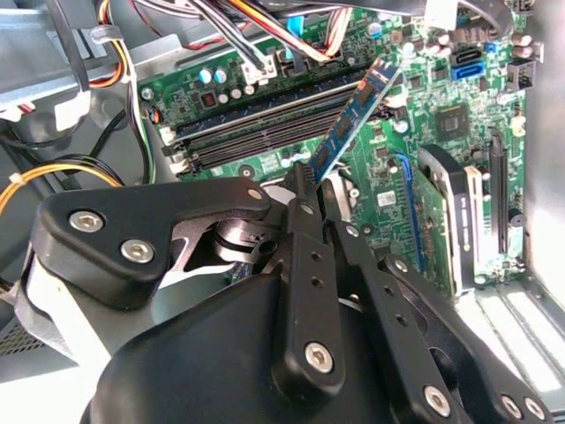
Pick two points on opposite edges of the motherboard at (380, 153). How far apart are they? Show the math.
True size ~ 24.9 cm
Endpoints: (168, 156), (522, 152)
Size in the image = sqrt((522 - 168)**2 + (156 - 152)**2) = 354 px
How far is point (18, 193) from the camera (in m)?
0.25
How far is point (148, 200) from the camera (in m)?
0.09
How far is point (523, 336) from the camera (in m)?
0.26
